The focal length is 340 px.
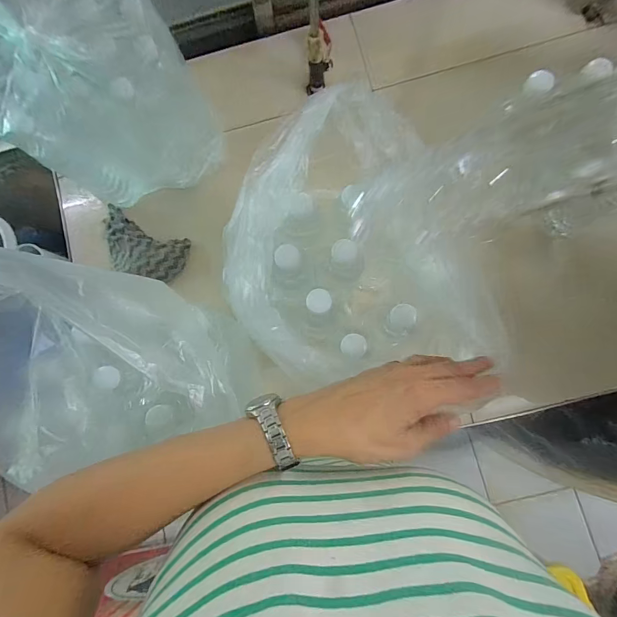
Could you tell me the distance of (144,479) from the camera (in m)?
0.221

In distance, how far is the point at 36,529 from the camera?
8.06 inches

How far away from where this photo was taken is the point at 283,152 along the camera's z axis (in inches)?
11.68

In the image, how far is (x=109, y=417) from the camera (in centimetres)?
32.6

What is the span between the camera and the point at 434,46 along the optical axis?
854mm

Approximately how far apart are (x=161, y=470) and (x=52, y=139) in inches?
18.08

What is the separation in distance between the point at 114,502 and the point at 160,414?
16.0 cm

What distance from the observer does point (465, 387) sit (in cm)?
26.3

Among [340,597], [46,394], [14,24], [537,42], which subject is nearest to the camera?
[340,597]

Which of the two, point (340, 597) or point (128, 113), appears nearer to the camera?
point (340, 597)

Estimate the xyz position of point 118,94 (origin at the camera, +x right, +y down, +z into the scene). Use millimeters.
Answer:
(-239, -265, 434)

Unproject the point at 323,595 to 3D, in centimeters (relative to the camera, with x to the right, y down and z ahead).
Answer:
(0.7, 14.8, 17.0)

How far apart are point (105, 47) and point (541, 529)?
83.59 inches

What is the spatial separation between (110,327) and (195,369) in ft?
0.242

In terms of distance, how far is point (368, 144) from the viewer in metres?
0.326

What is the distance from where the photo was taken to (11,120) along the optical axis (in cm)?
42.0

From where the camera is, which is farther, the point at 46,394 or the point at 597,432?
the point at 597,432

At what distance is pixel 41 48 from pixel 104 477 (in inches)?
20.03

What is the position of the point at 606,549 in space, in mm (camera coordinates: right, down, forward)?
(1139, 933, 1334)

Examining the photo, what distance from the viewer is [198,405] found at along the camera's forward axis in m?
0.273

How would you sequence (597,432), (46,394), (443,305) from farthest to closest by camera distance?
(597,432), (443,305), (46,394)

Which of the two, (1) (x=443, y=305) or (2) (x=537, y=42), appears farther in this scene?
(2) (x=537, y=42)

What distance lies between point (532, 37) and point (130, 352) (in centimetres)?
98.3
